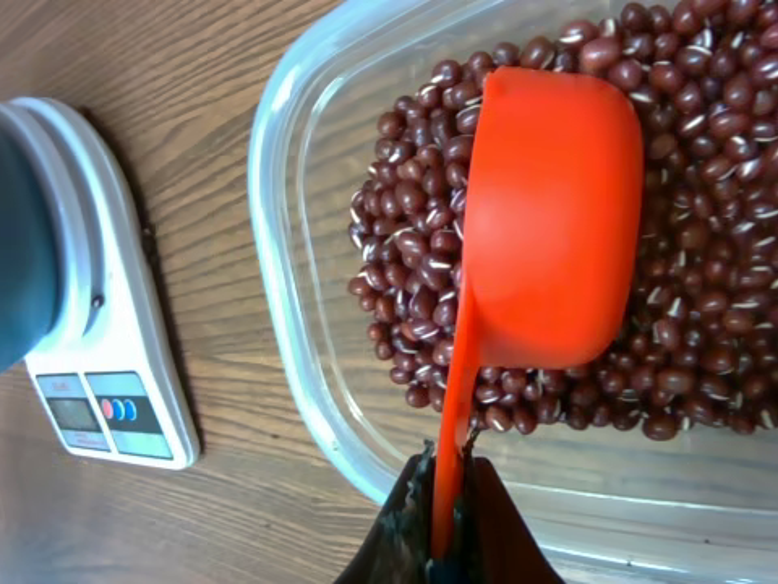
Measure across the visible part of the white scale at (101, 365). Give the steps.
Physical size ≈ 21.3 cm
Edges: (29, 98), (128, 461)
Size in the image = √((128 - 29)² + (461 - 98)²) = 376 px
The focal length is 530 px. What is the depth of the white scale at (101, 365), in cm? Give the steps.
Depth = focal length · physical size / size in the image = 530 · 21.3 / 376 = 30.0 cm
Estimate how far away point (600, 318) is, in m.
0.10
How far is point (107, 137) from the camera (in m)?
0.29
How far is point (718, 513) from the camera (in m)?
0.16
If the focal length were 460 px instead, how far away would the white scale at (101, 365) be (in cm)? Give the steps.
Depth = focal length · physical size / size in the image = 460 · 21.3 / 376 = 26.1 cm
